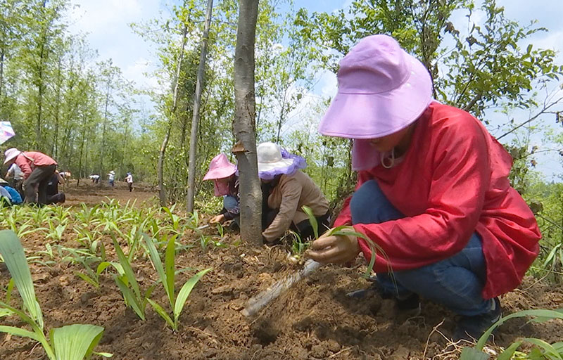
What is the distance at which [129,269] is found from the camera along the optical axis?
3.92 feet

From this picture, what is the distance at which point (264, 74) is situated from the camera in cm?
812

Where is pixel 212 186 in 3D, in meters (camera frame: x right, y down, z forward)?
(-1.38, 0.13, 7.14)

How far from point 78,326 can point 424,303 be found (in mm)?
1238

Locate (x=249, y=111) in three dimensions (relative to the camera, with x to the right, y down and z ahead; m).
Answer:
(-0.20, -0.42, 2.21)

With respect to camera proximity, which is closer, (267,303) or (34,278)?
(267,303)

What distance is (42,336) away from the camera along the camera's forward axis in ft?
3.11

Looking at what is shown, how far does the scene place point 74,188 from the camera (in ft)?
63.9

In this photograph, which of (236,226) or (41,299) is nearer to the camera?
(41,299)

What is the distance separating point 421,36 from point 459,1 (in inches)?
20.0

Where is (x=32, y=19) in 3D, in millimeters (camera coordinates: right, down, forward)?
(-6975, -4508, 10039)

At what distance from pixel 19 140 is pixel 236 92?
71.7ft

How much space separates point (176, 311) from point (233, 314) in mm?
227

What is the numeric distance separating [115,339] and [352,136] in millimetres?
970

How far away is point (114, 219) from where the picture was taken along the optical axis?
2719 mm

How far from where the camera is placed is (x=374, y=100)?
112cm

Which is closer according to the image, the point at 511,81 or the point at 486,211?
the point at 486,211

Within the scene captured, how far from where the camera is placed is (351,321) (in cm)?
128

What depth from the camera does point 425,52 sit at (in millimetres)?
2875

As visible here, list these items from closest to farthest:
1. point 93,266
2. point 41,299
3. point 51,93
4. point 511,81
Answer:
point 41,299 → point 93,266 → point 511,81 → point 51,93

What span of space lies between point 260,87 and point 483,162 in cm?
747

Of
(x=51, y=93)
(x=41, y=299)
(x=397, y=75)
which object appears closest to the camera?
(x=397, y=75)

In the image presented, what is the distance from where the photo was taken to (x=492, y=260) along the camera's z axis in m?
1.14
